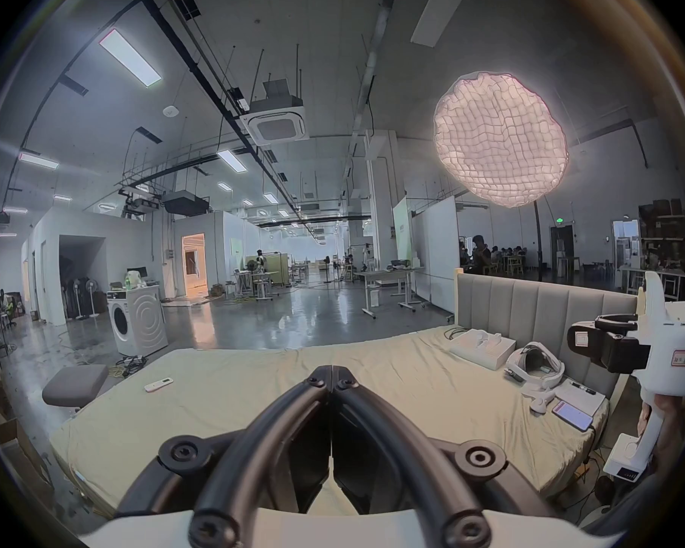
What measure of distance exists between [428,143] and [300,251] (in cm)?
609.9

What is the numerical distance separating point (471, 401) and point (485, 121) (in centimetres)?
129.8

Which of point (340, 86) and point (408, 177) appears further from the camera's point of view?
point (408, 177)

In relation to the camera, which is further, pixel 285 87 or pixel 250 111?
pixel 285 87

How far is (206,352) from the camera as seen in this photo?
1.118 m

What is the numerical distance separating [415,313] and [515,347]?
8.671 ft

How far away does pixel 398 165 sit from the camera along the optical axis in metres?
6.098

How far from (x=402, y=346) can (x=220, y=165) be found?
25.073 ft

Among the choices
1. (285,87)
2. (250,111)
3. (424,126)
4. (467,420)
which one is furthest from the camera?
(424,126)

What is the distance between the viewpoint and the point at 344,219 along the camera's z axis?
740.0cm

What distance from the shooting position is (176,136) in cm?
409.7

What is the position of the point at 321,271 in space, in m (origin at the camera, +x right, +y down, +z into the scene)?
(-0.720, -0.090, 7.224)

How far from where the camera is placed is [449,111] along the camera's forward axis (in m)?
0.883

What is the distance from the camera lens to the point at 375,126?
5595 millimetres

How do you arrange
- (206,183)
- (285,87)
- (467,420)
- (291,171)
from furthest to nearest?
(291,171), (206,183), (285,87), (467,420)

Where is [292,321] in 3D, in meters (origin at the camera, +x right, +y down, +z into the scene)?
(-0.856, 0.810, 3.531)

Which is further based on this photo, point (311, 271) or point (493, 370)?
point (311, 271)

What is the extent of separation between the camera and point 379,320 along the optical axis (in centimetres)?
319.6

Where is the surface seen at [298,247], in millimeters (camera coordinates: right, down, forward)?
(-1527, -915, 7387)

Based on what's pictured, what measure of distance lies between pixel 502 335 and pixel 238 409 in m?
1.230

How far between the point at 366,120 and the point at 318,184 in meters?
3.426

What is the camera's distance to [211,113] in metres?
3.768

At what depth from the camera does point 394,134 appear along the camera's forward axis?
5.887 m
